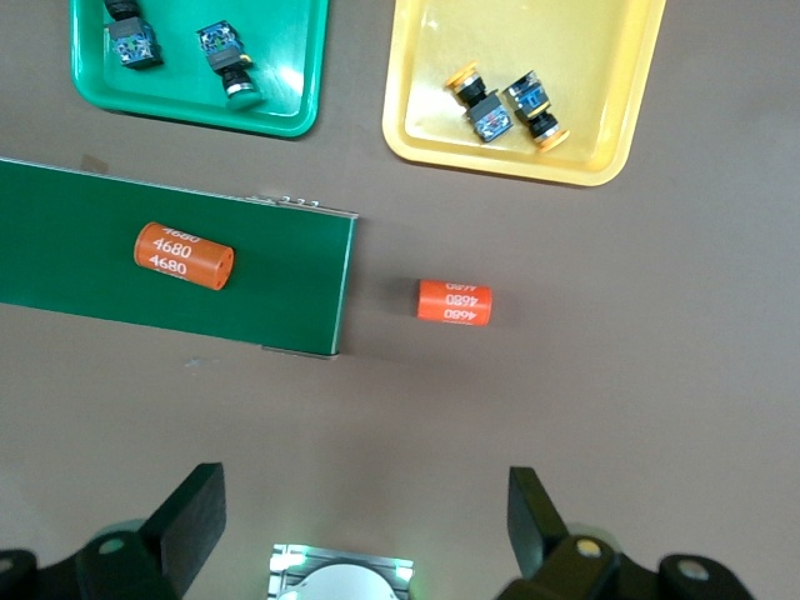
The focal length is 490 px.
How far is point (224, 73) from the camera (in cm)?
49.4
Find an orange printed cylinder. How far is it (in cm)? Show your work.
Position in the image: (168, 250)
Edge pixels: (136, 240), (230, 271)
Size in the image = √((230 − 136)² + (271 − 240)²) = 99 px
Real size ≈ 9.6 cm
Depth = focal length × real size / size in the image = 490 × 9.6 / 99 = 47.5 cm
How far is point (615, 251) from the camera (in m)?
0.570
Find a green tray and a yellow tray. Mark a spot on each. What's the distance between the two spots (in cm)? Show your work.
Green tray: at (281, 31), depth ≈ 50.7 cm
Yellow tray: at (588, 49), depth ≈ 51.2 cm
Offset across the image ≈ 32.6 cm
Depth offset = 51.2 − 50.7 = 0.5 cm
Straight-line distance = √(offset across the image² + depth offset²) = √(32.6² + 0.5²) = 32.6 cm
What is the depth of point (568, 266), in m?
0.575
